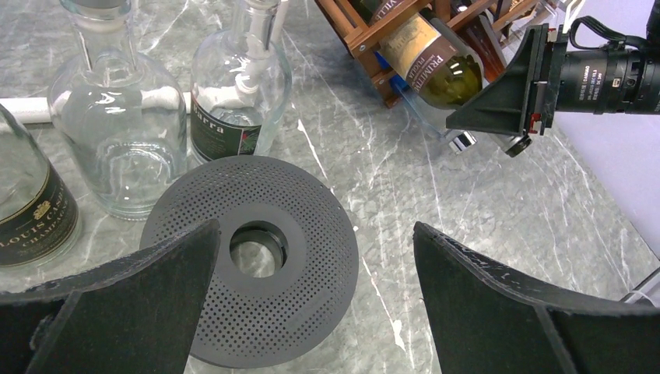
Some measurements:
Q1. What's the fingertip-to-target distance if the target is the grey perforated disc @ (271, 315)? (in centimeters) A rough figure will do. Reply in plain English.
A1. Right now, the grey perforated disc @ (271, 315) is 17 centimeters from the gripper tips.

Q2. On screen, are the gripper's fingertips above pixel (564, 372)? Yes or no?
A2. Yes.

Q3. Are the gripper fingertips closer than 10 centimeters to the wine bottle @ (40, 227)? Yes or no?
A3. no

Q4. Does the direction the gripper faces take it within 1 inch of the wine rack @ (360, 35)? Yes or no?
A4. no

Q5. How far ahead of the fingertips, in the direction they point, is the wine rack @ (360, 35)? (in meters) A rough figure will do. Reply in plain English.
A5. Depth-wise, along the approach, the wine rack @ (360, 35) lies in front of the fingers by 0.27 meters.

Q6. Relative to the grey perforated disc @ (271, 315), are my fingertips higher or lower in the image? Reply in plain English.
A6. In the image, the fingertips appear higher than the grey perforated disc @ (271, 315).

